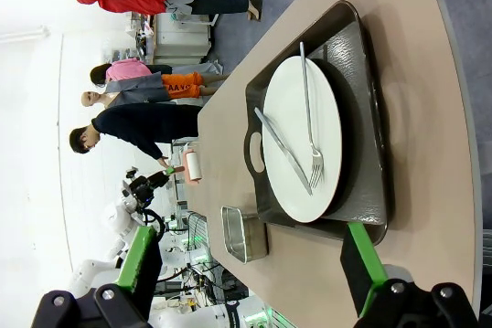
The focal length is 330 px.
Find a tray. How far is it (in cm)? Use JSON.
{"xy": [336, 41], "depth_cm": 42.9}
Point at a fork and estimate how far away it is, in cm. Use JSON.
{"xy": [317, 158], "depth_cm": 47.0}
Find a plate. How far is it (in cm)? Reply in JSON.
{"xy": [285, 112], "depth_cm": 55.5}
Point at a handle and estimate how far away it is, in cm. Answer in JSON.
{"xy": [302, 46], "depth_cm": 46.4}
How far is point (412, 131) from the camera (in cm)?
31.9
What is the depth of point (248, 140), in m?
0.756
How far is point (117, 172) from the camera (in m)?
4.741
